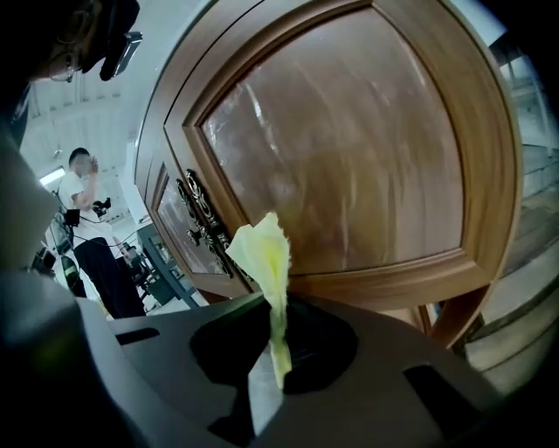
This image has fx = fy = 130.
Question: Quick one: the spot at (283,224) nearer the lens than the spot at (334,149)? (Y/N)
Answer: N

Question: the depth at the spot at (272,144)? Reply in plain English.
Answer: The range from the camera to the spot at (272,144) is 8.0 cm.

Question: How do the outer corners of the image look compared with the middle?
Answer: Darker, with a wide-angle vignette

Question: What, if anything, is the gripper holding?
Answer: The gripper is holding a crumpled, pale yellow piece of thin material, like cloth or tissue.

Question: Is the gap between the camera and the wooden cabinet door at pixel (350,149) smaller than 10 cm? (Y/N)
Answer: Y

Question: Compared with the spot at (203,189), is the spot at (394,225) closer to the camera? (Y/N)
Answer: Y

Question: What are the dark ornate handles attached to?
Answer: The wooden cabinet doors

